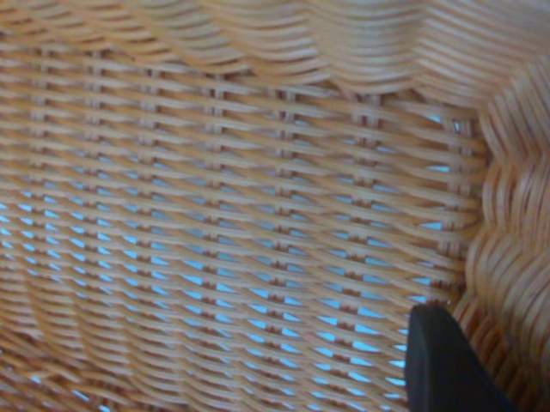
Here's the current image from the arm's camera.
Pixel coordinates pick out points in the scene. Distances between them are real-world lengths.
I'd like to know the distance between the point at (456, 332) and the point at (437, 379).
1.8 cm.
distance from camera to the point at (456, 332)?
10.7 cm.
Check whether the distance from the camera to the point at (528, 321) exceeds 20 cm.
No.
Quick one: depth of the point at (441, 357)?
9.8 cm.
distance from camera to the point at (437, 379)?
9.2 cm.
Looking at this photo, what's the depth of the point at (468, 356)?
9.8 cm.
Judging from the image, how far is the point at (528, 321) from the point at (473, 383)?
3.7 cm.
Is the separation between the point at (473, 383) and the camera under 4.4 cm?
No.
